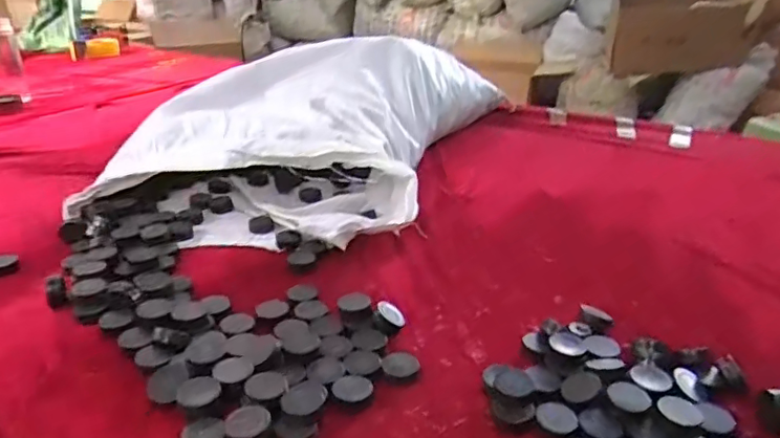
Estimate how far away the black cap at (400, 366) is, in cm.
52.1
